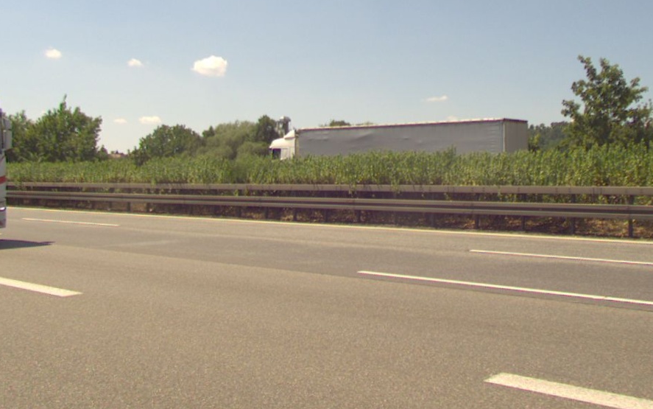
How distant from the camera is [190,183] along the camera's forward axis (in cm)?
2747

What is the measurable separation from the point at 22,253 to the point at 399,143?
1039 inches

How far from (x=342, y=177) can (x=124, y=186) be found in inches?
544

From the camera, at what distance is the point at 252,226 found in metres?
23.4

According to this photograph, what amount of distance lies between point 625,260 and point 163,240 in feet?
35.4

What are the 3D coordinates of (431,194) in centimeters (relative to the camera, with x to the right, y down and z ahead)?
(286, -27, 2001)

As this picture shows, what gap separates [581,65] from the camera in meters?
41.2

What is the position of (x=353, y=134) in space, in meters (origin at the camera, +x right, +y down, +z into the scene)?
(1.51, -3.82, 41.24)

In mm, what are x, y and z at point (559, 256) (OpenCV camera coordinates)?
(4375, 944, 13815)

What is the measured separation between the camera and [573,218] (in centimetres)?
1719

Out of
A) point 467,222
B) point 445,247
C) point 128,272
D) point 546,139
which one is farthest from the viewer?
point 546,139

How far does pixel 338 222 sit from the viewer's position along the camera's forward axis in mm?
23430

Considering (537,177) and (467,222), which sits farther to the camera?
(467,222)

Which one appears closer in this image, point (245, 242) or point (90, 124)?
point (245, 242)

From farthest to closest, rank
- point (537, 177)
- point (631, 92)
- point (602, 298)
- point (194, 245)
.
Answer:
1. point (631, 92)
2. point (537, 177)
3. point (194, 245)
4. point (602, 298)

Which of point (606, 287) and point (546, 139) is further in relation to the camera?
point (546, 139)

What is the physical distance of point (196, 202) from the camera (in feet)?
86.2

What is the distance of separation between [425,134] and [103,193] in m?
16.4

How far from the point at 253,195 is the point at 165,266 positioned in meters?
12.1

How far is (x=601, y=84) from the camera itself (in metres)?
40.9

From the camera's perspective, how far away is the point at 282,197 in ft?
81.0

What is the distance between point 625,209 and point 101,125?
222ft

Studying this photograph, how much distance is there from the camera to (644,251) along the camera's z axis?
1464cm
